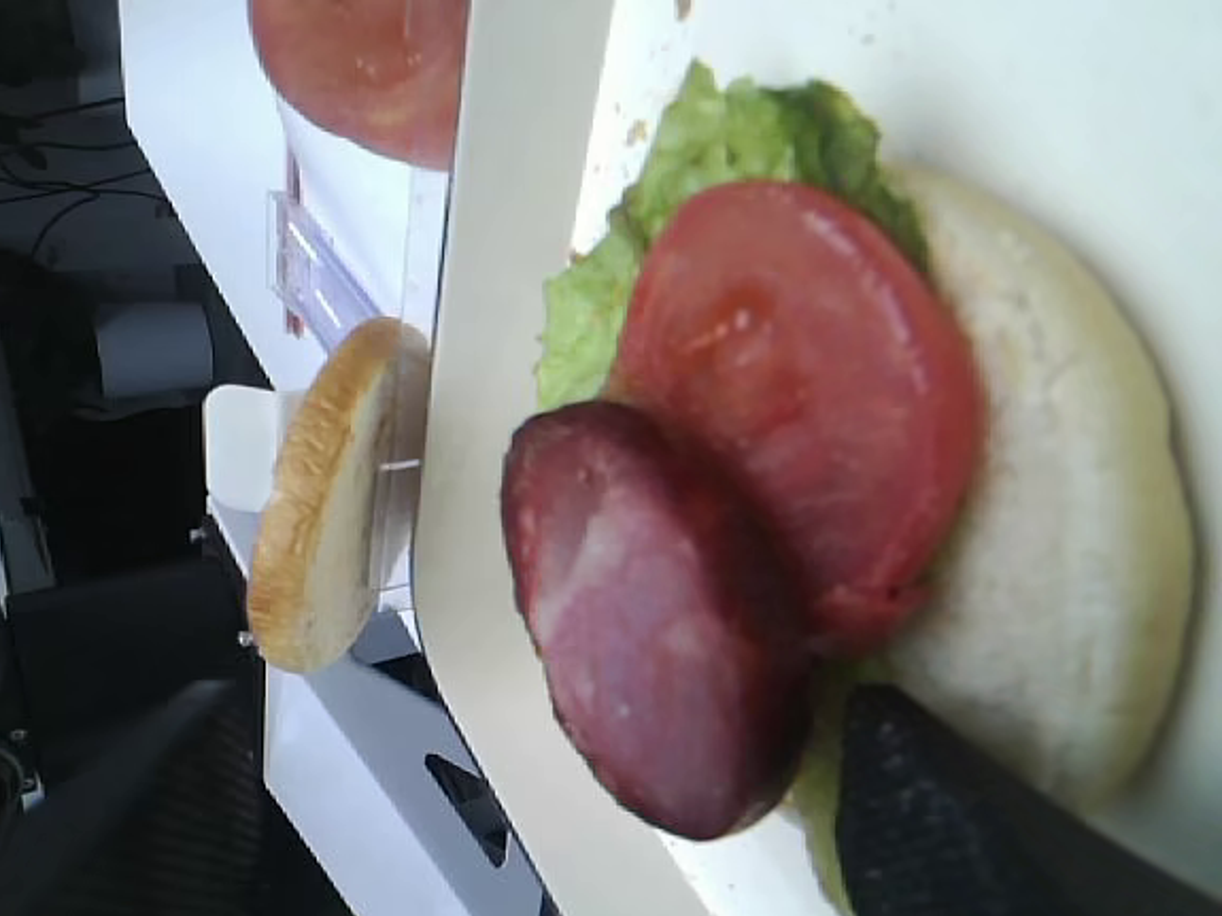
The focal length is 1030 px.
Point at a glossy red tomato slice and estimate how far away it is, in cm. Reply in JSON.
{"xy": [785, 338], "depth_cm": 11.9}
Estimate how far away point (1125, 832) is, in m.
0.12
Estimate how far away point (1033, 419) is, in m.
0.11
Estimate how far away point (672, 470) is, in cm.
12.2
